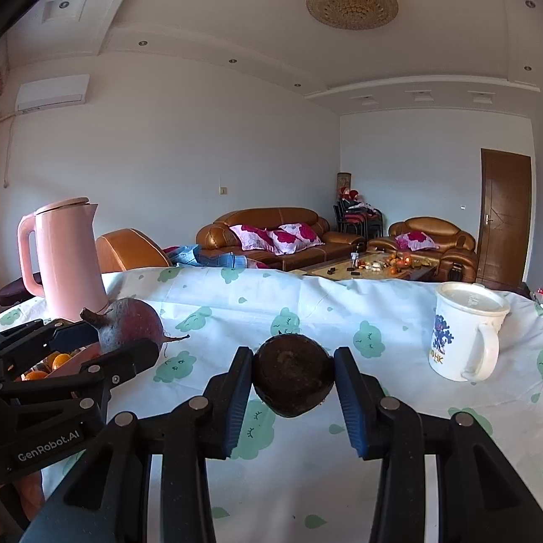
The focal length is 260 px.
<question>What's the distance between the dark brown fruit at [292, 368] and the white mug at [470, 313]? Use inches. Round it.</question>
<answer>Best guess: 8 inches.</answer>
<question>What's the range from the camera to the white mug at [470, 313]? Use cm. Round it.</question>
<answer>21 centimetres.</answer>
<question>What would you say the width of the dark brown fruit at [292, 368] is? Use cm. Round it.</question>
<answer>Just about 4 centimetres.</answer>
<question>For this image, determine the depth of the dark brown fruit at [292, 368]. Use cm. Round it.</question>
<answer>Maybe 11 centimetres.</answer>
